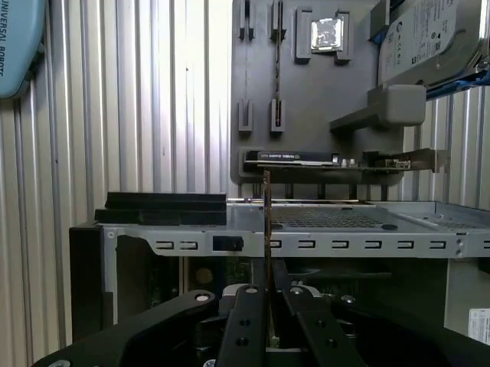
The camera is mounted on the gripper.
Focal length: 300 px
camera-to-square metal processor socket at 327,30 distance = 33.4cm
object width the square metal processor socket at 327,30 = 3.3cm
